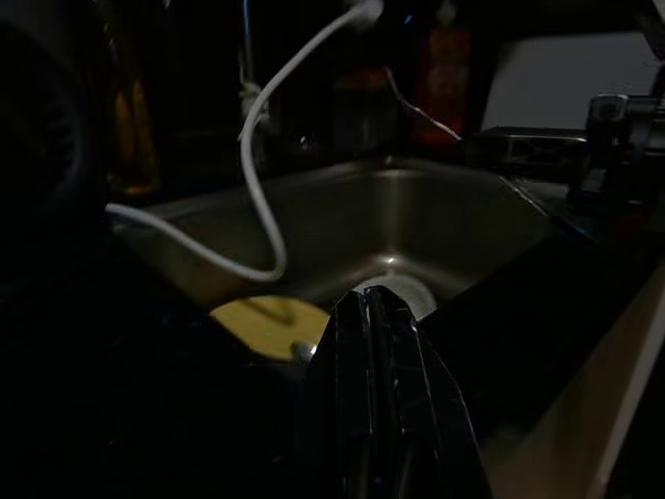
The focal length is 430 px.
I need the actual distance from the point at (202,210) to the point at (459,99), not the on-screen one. 485 mm.
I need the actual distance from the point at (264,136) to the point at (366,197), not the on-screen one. 195 mm.
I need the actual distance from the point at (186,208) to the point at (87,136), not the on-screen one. 204 mm.
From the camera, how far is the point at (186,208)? 514 mm.
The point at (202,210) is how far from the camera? 521 mm.
